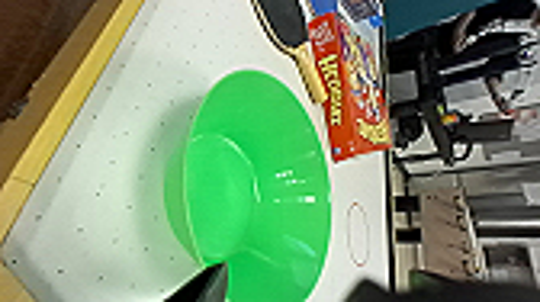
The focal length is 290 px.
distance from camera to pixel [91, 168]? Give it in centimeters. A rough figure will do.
20 cm
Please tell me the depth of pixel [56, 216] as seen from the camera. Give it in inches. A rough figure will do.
7 in
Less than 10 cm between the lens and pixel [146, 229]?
no
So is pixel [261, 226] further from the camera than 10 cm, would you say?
yes
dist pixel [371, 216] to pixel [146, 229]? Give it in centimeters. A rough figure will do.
51 cm
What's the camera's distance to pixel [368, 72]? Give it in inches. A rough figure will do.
24 in
